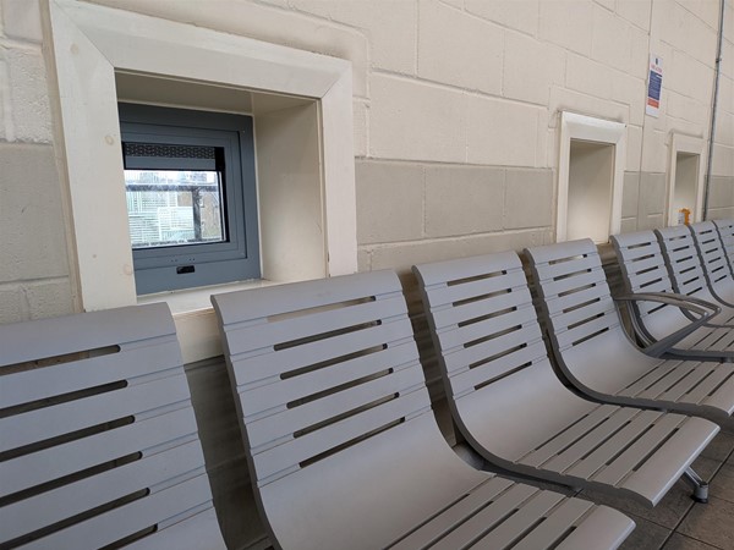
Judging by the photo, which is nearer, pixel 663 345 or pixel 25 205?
pixel 25 205

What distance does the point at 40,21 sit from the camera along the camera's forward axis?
1.03 meters

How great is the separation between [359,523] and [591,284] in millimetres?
1610

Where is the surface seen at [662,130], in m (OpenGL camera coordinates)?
(2.04, 1.00, -3.60)

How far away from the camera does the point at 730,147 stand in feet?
16.3

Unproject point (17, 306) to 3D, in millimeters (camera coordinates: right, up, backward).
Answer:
(-705, -63, -1054)

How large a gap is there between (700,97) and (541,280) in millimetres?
3208

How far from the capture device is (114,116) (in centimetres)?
113

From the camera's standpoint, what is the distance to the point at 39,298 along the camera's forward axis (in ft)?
3.53

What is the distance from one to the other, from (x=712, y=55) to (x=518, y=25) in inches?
121

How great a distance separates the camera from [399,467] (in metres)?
1.37

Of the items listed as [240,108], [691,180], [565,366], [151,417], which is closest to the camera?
[151,417]

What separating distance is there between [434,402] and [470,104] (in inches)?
46.2

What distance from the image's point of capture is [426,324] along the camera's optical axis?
1944mm

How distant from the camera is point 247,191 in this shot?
1702 mm

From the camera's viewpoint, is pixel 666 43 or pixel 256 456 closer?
pixel 256 456

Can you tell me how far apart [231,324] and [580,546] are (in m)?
0.87

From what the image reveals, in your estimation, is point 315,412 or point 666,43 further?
point 666,43

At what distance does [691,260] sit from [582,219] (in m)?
0.72

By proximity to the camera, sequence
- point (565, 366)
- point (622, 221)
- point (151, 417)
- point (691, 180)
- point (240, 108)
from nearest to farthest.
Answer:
1. point (151, 417)
2. point (240, 108)
3. point (565, 366)
4. point (622, 221)
5. point (691, 180)

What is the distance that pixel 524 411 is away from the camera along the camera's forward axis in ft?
5.65

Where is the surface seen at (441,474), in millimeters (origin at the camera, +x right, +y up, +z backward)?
(198, -534, -1395)

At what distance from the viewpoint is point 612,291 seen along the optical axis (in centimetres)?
319
